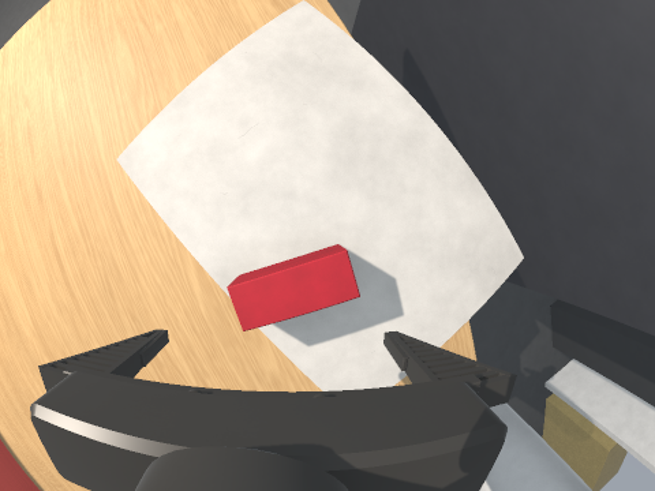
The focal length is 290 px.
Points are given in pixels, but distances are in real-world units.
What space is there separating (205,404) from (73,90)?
0.44 m

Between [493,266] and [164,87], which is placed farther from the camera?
[493,266]

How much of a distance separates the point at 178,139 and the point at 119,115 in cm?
9.6

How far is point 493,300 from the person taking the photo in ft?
4.01

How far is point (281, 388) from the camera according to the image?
315mm

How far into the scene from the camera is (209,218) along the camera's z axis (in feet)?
0.95

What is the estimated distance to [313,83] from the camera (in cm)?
28.6

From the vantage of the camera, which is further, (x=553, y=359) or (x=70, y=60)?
(x=553, y=359)

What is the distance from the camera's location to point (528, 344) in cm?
128.1

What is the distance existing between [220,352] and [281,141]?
0.24 meters

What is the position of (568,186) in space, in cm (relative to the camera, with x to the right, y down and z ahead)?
(45.4, -10.7, 41.5)

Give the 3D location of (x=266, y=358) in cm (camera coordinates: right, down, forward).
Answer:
(-6.6, 12.8, 31.0)

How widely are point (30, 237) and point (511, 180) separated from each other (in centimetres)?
91.4

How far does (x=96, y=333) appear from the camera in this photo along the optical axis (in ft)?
0.94

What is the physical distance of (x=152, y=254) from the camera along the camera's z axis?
28.6 cm

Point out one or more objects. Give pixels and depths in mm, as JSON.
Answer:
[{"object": "block", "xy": [294, 288], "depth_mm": 245}]

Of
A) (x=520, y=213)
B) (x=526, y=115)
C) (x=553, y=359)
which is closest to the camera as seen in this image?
(x=526, y=115)

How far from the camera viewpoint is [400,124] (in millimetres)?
299
